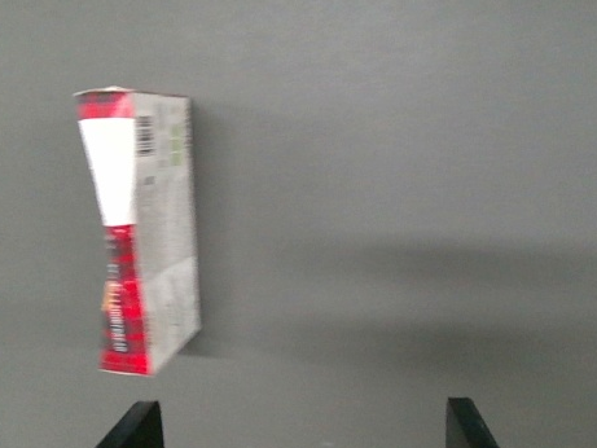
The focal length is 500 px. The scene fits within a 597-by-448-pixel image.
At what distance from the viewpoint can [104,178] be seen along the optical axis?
0.37 meters

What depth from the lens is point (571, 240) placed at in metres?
0.40

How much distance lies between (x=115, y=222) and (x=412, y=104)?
0.808 ft

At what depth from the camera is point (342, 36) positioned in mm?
409

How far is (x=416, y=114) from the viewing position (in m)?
0.41

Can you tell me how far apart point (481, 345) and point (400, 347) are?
0.233 feet

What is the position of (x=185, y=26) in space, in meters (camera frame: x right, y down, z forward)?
(-0.094, -0.166, 0.436)

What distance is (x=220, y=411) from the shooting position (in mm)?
500

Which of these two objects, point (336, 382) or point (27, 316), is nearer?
point (336, 382)

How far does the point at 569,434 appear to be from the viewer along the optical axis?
42.7 centimetres

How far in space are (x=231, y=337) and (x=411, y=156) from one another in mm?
238

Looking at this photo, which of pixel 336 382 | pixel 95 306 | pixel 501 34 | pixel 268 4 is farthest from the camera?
pixel 95 306

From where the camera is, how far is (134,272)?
38.2 centimetres

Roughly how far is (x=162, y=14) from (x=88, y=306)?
28.2 centimetres

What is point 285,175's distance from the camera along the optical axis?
441 millimetres

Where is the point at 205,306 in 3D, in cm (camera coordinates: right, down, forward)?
(-8.7, 7.8, 48.1)

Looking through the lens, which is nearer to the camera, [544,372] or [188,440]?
[544,372]

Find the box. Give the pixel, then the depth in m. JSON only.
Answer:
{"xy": [141, 232], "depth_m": 0.387}
